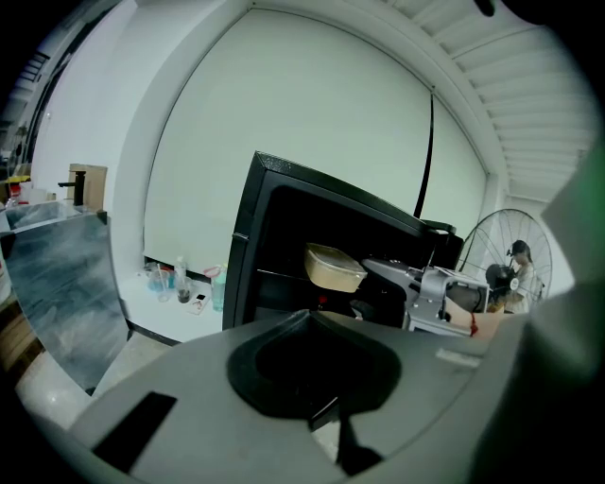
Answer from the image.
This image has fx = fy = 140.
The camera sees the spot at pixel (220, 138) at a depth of 0.573 m.
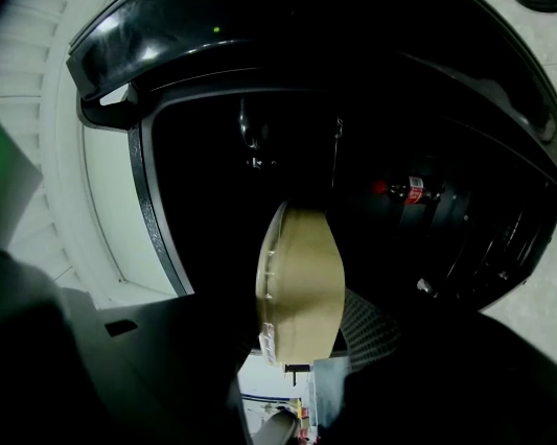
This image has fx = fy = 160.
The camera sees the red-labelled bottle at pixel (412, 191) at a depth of 0.226 m.
